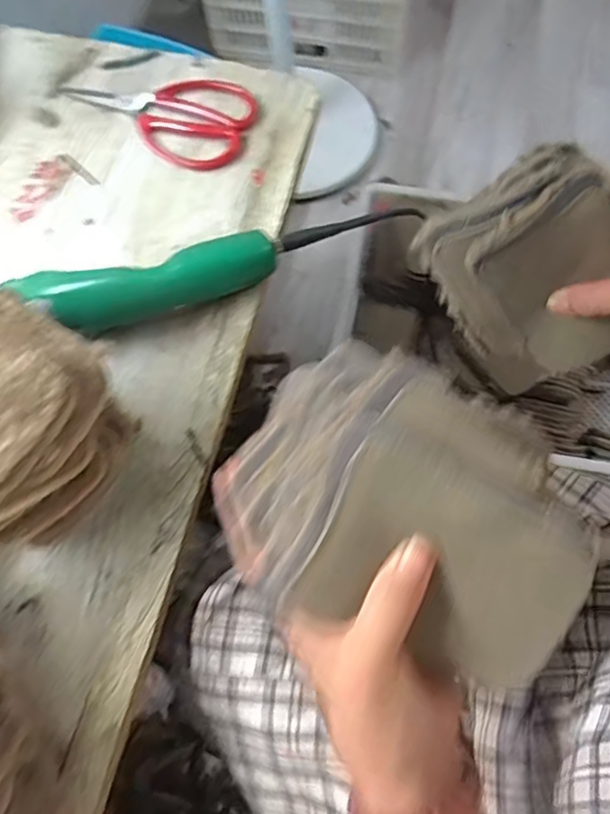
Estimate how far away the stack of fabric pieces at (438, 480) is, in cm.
26.6
